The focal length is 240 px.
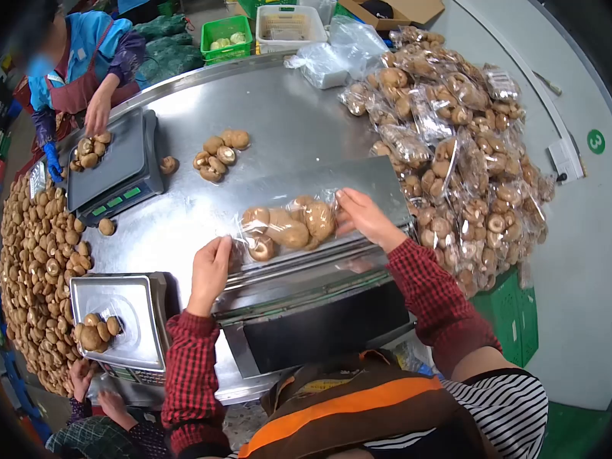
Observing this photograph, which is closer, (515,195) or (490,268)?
(515,195)

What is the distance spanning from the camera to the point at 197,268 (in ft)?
1.191

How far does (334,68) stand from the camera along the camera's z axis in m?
0.657

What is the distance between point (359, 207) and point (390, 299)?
40.6 cm

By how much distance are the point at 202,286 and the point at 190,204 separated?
0.203m

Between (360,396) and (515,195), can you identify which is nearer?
(360,396)

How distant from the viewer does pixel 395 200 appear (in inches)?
20.38

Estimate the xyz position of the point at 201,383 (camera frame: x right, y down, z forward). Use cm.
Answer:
(-17.1, 24.9, 29.1)

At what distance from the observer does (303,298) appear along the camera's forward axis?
0.467 metres

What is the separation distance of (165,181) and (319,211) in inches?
20.24

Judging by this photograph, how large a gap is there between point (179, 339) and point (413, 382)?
33.0 cm

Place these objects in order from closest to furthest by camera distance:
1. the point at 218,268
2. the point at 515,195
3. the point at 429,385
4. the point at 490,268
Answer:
1. the point at 429,385
2. the point at 218,268
3. the point at 515,195
4. the point at 490,268

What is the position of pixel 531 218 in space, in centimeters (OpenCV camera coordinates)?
(68.1, -2.7, 45.9)

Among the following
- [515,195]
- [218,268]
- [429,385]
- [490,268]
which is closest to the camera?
[429,385]

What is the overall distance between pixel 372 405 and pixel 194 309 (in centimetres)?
28.6

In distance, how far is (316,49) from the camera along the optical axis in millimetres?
697

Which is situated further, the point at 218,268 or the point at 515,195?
the point at 515,195

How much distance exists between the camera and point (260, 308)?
454 millimetres

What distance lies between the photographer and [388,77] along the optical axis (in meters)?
0.564

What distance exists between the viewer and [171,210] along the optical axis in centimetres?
60.9

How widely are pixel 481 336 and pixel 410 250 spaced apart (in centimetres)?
19.1

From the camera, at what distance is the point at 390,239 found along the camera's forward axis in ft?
1.301

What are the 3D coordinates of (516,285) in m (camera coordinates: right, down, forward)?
(0.992, 0.277, 0.750)
